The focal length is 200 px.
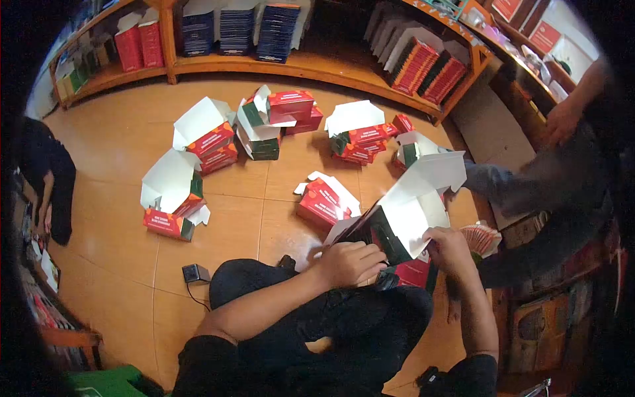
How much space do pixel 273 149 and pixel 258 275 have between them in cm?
54.5

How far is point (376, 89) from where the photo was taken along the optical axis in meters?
1.139

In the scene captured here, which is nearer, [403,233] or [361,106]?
[403,233]

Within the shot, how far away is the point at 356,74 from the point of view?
3.588 feet

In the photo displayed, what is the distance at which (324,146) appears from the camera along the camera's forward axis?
3.191ft

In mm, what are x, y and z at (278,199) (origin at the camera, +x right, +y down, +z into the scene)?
(-176, -3, 780)

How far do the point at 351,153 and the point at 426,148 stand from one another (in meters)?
0.490

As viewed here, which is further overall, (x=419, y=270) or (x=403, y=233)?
(x=419, y=270)

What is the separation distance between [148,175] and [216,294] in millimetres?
473

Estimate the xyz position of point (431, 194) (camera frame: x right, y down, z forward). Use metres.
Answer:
(0.252, -0.014, 0.435)

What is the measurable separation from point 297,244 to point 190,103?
1236 millimetres

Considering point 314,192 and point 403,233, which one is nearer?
point 403,233

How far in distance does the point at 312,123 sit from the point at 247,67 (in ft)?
2.027

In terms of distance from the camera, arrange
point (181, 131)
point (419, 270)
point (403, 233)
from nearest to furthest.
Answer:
point (403, 233) → point (181, 131) → point (419, 270)

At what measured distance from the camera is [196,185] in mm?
581

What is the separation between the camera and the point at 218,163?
2.279ft

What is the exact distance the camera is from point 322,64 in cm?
105.4

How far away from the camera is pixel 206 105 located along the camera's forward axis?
1.981 ft

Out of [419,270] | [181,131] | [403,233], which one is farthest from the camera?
[419,270]

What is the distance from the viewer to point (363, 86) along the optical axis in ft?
3.670

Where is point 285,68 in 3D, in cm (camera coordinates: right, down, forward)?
(-23.1, -79.0, 101.9)

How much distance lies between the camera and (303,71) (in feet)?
3.423

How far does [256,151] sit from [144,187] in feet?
1.540
